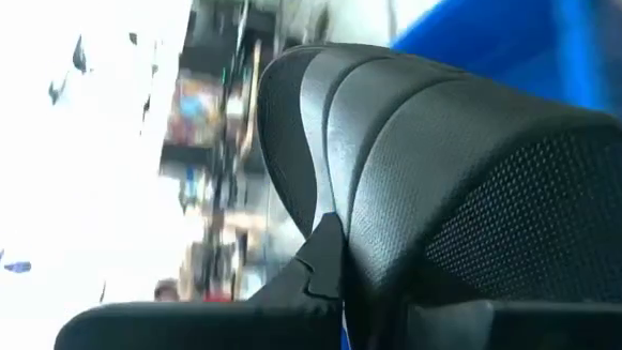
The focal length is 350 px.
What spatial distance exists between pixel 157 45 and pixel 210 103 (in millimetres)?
754

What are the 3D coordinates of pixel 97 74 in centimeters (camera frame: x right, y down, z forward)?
(-199.3, -94.4, 329.0)

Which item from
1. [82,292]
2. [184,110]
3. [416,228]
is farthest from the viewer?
[184,110]

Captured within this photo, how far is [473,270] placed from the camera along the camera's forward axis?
0.06 metres

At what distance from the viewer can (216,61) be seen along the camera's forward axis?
3.61 m

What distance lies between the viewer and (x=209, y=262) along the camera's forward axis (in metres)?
3.25

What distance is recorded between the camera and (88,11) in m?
3.35

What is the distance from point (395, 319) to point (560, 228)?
0.112ft

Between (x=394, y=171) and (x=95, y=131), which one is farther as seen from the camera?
(x=95, y=131)

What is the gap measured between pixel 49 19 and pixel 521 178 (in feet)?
13.99

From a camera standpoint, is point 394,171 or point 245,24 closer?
point 394,171

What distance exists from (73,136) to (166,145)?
2.548 feet

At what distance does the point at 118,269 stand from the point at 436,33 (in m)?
3.33

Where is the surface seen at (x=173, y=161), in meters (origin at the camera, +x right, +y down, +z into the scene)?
(-1.299, -0.133, 3.339)

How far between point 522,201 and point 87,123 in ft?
12.44

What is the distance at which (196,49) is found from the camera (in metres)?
3.59

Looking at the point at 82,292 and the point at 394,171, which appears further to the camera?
the point at 82,292

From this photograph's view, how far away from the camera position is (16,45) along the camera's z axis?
10.331 ft

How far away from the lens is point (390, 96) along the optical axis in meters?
0.09

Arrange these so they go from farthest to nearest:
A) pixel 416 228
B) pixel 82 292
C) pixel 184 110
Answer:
pixel 184 110 → pixel 82 292 → pixel 416 228

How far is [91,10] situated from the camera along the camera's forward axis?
3.36 meters

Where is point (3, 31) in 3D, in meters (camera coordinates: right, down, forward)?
(-2.718, -1.272, 3.142)

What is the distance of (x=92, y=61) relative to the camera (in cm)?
329.7
